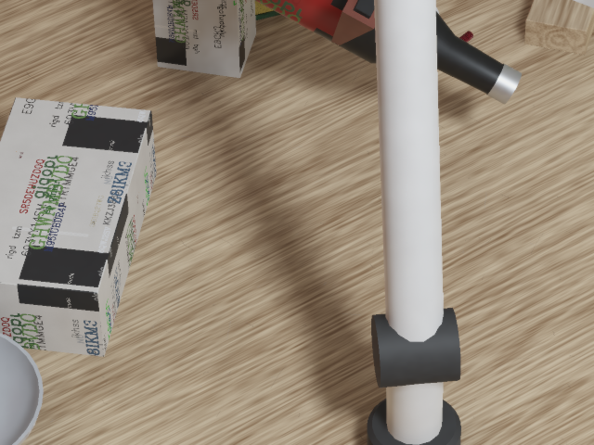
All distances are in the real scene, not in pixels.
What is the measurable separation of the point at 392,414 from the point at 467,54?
346mm

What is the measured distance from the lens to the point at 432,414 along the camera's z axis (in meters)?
2.003

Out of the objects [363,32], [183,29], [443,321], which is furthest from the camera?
[183,29]

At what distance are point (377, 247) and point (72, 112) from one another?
28.1cm

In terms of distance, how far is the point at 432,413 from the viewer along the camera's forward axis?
2002mm

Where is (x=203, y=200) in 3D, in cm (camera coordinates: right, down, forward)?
(-8.0, -1.9, 226.3)

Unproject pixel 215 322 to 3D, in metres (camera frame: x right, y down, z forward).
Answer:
(-0.066, 0.082, 2.162)

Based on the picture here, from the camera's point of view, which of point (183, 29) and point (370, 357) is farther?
point (183, 29)

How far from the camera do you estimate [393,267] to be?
1.924 metres

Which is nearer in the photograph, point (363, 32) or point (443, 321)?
point (443, 321)

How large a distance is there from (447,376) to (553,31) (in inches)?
20.49

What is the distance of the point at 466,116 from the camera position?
7.651 feet

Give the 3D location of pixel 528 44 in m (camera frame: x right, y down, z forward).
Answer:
(0.210, -0.162, 2.397)

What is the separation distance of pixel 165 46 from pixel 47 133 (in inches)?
7.68

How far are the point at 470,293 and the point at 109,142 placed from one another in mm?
326

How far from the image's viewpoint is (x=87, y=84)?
7.777 ft

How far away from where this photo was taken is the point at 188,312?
217.0 cm

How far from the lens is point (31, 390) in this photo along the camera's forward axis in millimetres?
2079

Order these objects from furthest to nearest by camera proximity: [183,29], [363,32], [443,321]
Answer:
[183,29], [363,32], [443,321]

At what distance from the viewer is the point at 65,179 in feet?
7.136

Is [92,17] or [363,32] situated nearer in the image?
[363,32]

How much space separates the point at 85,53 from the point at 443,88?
327 mm

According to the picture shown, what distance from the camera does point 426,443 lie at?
202.0 centimetres
